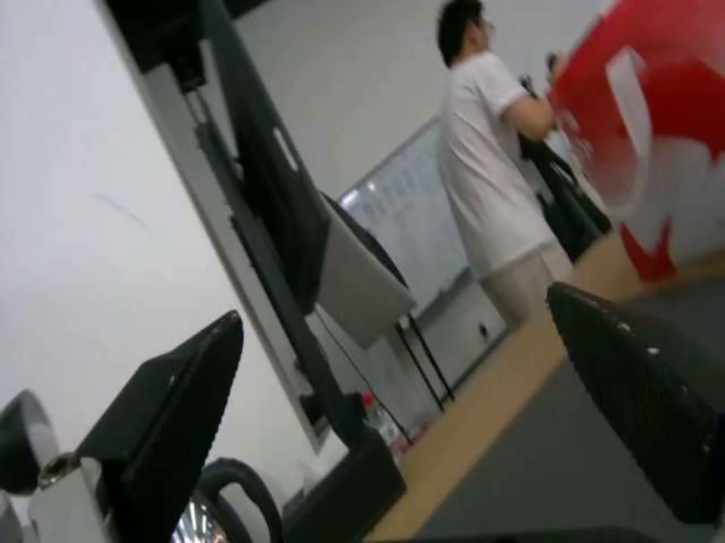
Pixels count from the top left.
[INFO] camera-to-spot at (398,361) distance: 285.0 cm.
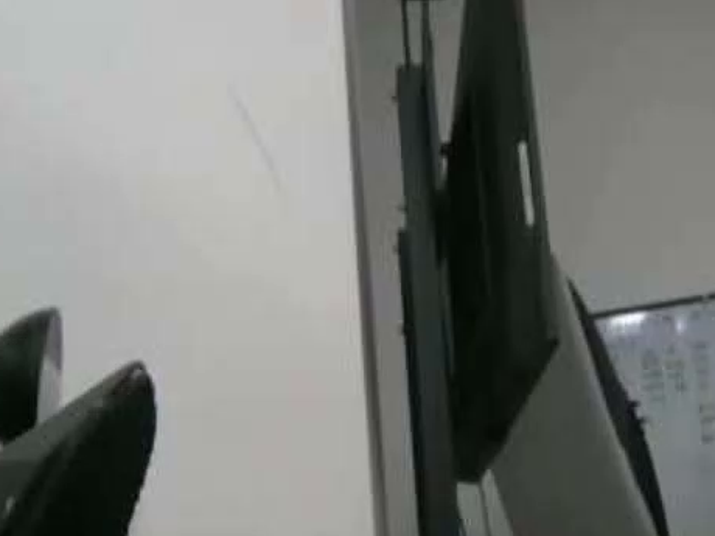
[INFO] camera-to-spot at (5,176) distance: 102.6 cm.
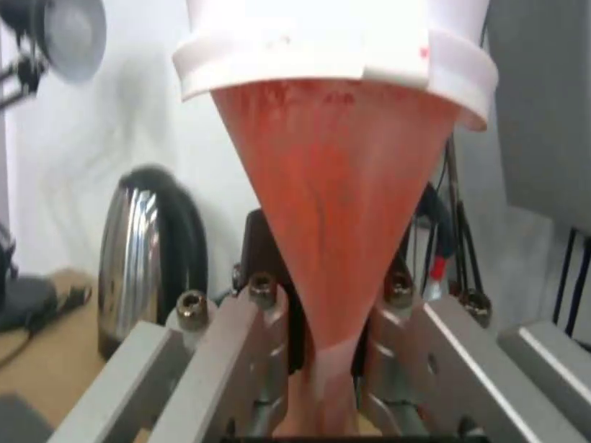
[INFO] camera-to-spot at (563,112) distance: 116.7 cm.
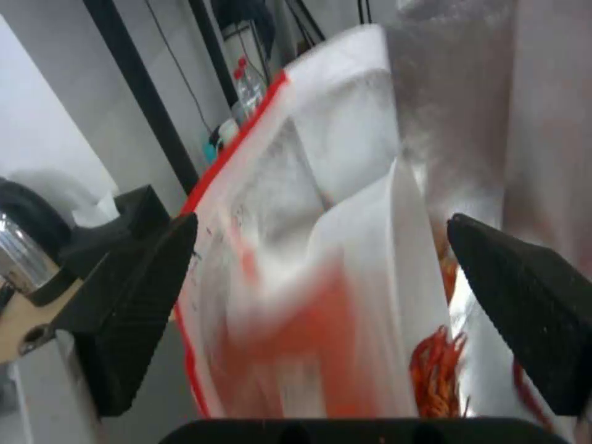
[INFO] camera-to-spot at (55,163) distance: 74.9 cm.
